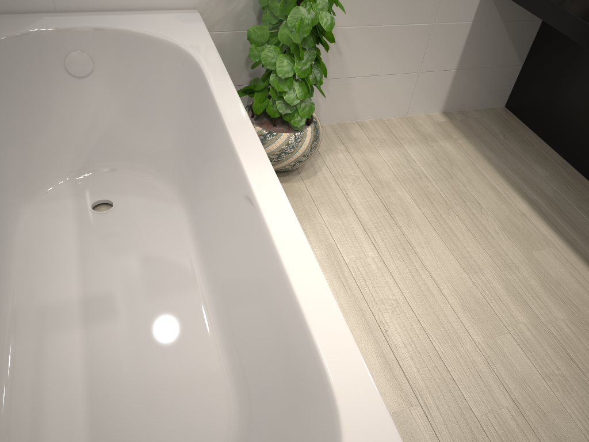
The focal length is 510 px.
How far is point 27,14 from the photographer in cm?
198

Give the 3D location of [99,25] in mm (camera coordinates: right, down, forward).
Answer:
(-754, -693, 1973)

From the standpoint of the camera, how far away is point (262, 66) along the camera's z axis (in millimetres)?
2239

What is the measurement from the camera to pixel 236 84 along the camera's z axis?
250 cm

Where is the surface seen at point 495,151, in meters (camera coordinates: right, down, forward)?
(1.12, -0.29, 2.84)

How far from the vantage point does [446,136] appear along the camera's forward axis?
2.90 metres

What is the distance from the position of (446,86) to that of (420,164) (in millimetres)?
598

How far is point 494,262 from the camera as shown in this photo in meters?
2.20

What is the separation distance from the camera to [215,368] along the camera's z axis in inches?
64.7

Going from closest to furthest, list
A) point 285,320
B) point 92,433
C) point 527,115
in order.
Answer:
point 285,320
point 92,433
point 527,115

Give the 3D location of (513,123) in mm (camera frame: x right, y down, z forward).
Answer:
(1326, -489, 3088)

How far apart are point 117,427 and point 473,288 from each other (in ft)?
4.64

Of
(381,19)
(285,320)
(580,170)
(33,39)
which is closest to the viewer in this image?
(285,320)

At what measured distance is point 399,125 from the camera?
2932 mm

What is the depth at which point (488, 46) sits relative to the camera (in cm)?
286

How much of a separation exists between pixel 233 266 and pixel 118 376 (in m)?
0.50

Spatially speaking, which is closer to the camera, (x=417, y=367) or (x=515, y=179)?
(x=417, y=367)

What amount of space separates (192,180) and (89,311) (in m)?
0.64

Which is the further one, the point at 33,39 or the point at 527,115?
the point at 527,115

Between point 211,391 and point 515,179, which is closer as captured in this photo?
point 211,391

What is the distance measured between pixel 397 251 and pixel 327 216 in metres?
0.35

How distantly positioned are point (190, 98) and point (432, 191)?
1262mm

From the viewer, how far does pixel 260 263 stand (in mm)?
1318
